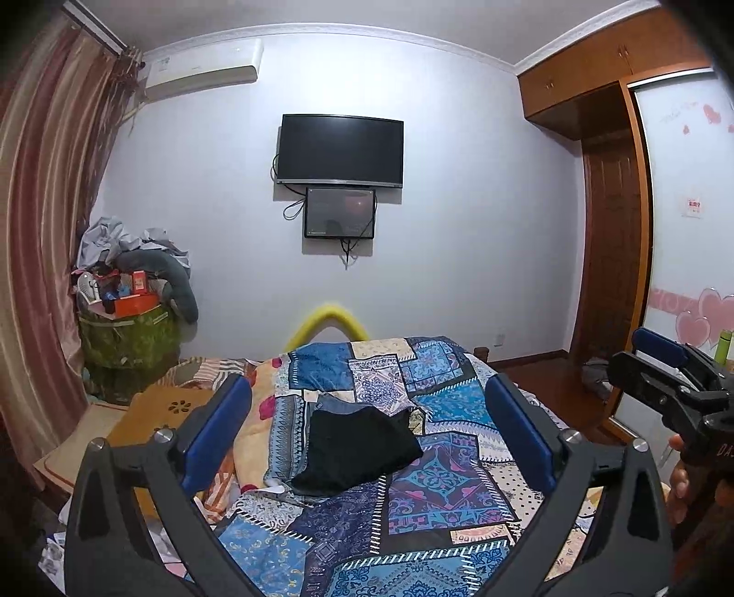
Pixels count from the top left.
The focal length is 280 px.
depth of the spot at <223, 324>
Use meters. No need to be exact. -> 1.6m
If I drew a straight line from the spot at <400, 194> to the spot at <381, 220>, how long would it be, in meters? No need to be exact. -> 0.2m
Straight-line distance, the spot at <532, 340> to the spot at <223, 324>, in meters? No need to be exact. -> 2.4m
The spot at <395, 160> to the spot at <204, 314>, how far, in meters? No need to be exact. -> 1.5m
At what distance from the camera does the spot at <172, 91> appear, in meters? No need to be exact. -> 1.1m
